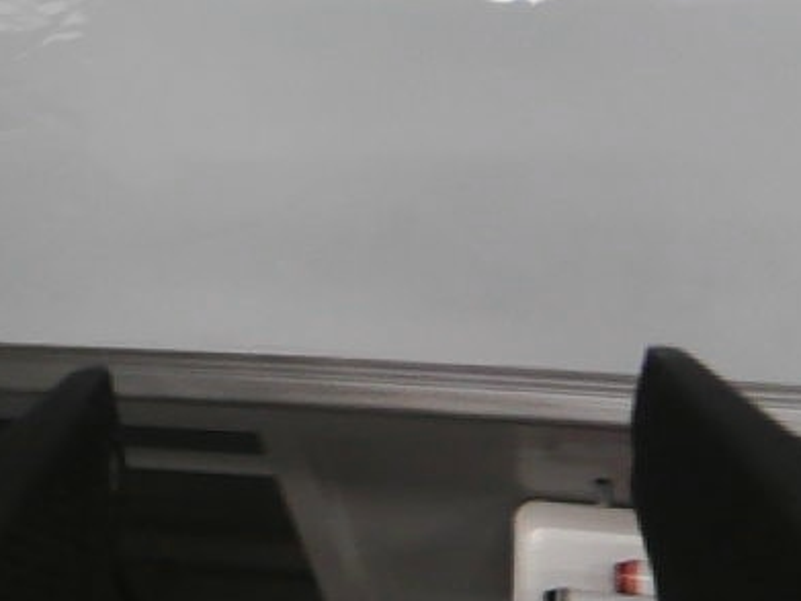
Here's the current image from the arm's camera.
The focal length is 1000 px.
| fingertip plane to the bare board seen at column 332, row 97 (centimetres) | 22.9 |
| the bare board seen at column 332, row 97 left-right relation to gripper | left |
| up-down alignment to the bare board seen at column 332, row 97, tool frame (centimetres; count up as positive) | -3.0 |
